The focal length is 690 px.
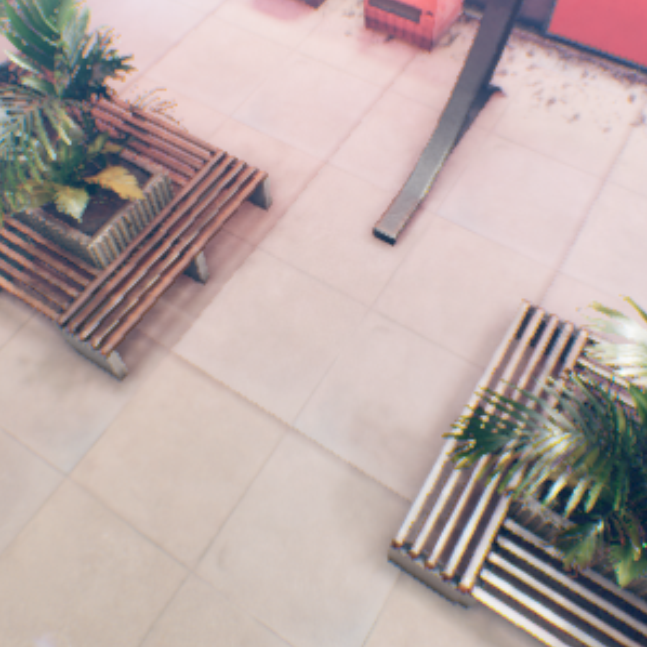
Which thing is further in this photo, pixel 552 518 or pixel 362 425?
pixel 362 425

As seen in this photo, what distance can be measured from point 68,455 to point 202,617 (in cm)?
195

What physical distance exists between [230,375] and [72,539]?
201 cm

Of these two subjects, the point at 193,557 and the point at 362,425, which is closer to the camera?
the point at 193,557

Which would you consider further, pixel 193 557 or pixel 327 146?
pixel 327 146

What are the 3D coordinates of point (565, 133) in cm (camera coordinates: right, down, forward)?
(308, -245, 856)

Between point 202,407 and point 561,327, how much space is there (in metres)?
3.56

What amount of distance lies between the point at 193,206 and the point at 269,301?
4.33ft

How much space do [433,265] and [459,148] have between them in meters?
1.80

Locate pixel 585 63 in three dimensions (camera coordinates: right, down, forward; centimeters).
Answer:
(360, -359, 913)

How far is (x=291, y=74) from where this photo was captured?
30.0 ft

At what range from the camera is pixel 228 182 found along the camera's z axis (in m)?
7.50

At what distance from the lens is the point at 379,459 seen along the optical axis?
669 cm

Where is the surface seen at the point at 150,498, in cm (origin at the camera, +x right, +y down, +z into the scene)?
(-158, 155, 656)

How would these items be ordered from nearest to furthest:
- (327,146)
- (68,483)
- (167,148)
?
(68,483)
(167,148)
(327,146)

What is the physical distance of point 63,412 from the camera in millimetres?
6953

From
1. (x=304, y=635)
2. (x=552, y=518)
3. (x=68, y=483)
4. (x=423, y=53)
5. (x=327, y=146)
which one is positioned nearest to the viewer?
(x=552, y=518)

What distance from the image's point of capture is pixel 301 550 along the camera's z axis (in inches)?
249

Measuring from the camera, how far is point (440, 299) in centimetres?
747

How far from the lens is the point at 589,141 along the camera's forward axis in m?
8.48

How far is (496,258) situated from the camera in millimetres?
7698

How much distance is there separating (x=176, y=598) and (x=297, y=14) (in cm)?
779

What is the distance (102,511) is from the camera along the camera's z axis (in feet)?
21.4
